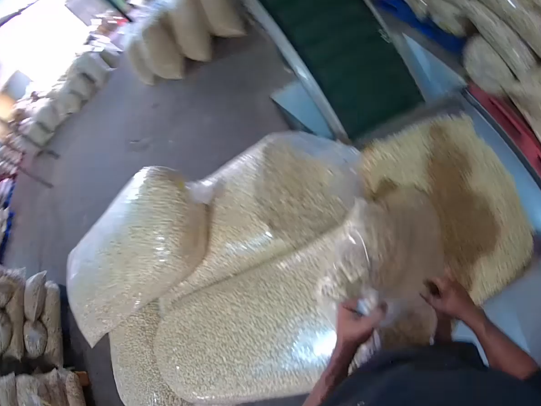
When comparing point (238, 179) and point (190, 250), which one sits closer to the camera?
point (190, 250)

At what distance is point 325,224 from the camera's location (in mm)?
1082

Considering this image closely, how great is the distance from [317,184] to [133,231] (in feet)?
2.591

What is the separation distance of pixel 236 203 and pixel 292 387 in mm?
707

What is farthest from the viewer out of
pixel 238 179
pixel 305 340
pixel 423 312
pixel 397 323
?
pixel 238 179

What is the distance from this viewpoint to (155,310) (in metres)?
1.163

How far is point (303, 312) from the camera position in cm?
80.2

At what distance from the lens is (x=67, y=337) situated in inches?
95.03

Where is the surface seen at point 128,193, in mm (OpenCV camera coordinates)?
(-559, -43, 1003)

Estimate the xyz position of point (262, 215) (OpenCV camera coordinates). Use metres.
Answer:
(-0.028, 0.046, 1.040)

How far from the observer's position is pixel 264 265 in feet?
3.298

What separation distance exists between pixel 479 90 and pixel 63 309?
15.004 feet

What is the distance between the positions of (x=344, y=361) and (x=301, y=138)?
105.6cm

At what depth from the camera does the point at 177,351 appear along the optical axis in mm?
950

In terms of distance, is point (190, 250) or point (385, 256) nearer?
point (385, 256)

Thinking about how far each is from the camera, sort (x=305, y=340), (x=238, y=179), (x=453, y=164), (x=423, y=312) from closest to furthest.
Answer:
1. (x=423, y=312)
2. (x=305, y=340)
3. (x=238, y=179)
4. (x=453, y=164)

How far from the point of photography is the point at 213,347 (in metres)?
0.890

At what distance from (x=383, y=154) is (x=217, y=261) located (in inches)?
43.95

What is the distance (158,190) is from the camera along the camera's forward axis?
0.937 m

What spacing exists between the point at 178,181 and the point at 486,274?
1.477 m

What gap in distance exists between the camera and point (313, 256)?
2.868 feet

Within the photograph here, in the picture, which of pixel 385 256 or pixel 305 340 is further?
pixel 305 340

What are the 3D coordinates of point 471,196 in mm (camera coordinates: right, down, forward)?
(1179, -55, 1346)
